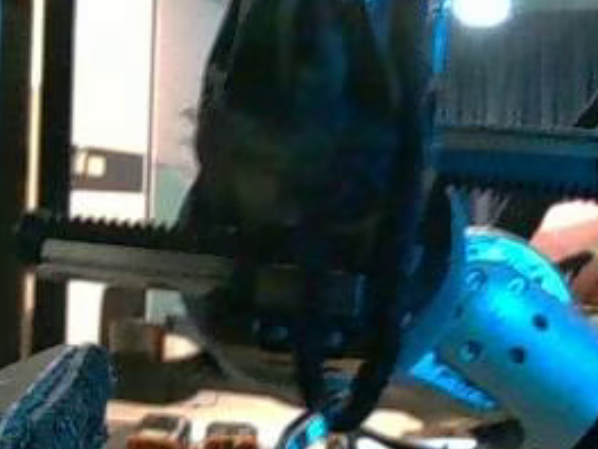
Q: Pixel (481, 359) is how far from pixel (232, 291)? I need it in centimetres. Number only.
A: 12
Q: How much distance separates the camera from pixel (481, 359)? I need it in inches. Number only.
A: 11
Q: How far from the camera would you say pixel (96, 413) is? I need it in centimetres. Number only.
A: 11
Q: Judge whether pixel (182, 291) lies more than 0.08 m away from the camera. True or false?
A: True.
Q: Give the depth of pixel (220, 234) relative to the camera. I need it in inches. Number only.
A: 7
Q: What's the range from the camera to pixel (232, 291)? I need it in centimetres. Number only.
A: 18
